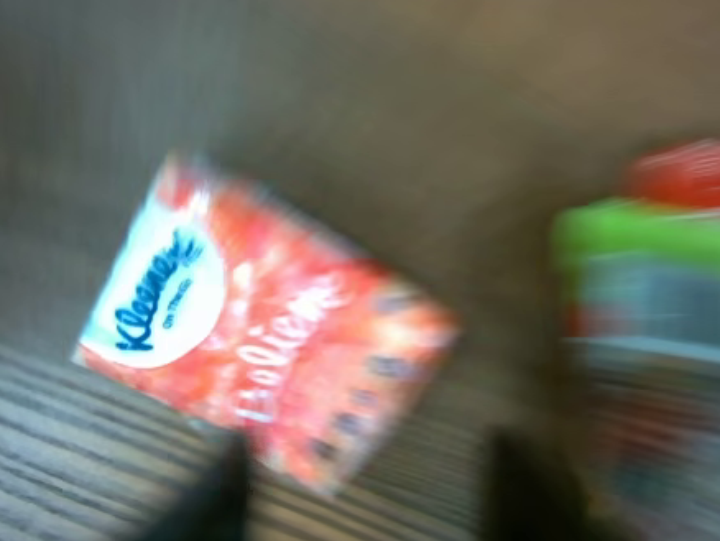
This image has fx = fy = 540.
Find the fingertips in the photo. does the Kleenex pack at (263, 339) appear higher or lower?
The Kleenex pack at (263, 339) is higher in the photo.
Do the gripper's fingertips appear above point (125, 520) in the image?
Yes.
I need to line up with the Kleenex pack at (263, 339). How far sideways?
0.026 m to the left or so.
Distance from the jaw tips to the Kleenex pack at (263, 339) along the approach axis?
About 0.034 m.
